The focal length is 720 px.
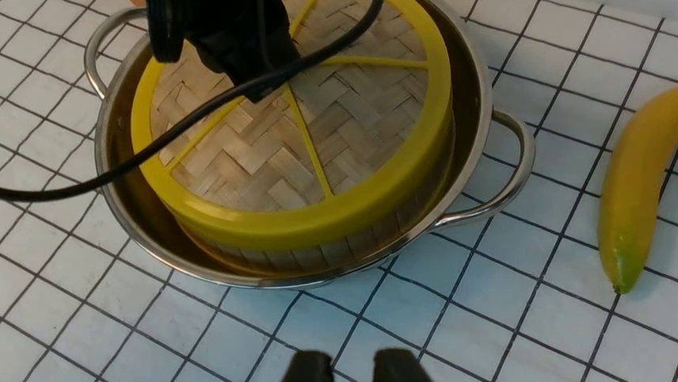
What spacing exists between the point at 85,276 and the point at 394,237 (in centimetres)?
24.6

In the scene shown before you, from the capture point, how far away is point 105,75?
0.65 metres

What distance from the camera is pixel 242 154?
0.46 m

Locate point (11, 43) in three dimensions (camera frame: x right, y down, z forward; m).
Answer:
(-0.319, -0.144, 0.704)

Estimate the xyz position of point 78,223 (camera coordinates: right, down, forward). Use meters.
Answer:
(-0.209, 0.026, 0.572)

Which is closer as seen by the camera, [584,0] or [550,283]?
[550,283]

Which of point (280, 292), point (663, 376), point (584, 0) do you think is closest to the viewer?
point (663, 376)

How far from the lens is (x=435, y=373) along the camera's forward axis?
1.528 ft

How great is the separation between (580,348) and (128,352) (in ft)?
1.01

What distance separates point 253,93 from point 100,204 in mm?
198

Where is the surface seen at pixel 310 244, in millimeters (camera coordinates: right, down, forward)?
(-17, 33, 436)

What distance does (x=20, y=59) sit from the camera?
0.69 m

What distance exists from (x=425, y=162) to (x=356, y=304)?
0.12 metres

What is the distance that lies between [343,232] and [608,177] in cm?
18.5

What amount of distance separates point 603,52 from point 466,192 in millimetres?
162

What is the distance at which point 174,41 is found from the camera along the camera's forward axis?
38.4 cm

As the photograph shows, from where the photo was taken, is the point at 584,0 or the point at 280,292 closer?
the point at 280,292

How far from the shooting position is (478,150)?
45.8 centimetres

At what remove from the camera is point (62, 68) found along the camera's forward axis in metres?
0.67

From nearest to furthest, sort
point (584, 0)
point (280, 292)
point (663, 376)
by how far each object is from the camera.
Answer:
point (663, 376) < point (280, 292) < point (584, 0)

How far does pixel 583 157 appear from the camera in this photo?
1.735 feet

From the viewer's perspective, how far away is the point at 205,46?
0.41m

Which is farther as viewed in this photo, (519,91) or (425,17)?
(519,91)
